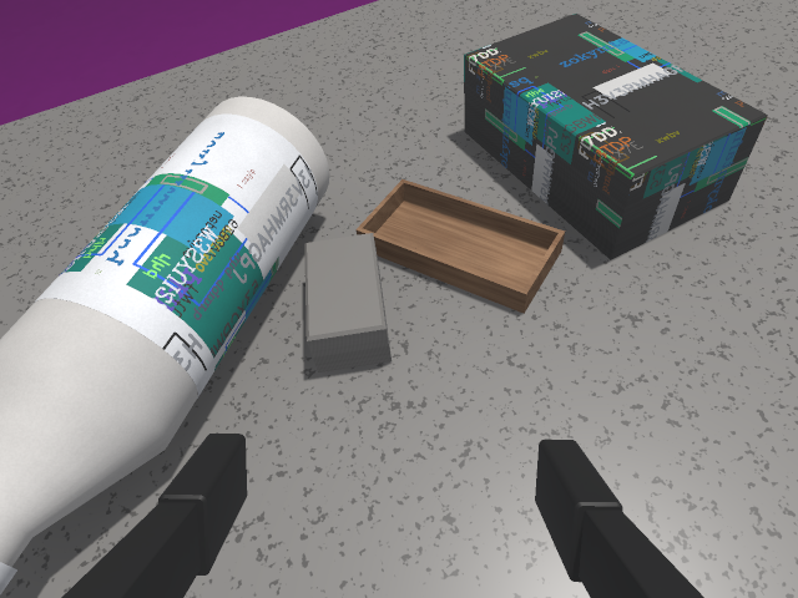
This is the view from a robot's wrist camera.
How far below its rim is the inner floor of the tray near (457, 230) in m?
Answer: About 0.011 m
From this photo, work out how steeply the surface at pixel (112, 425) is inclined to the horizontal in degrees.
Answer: About 68 degrees
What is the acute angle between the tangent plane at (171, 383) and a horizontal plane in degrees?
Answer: About 79 degrees
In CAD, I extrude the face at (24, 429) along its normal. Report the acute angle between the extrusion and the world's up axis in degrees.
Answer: About 33 degrees
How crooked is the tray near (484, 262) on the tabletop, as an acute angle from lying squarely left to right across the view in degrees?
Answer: About 32 degrees
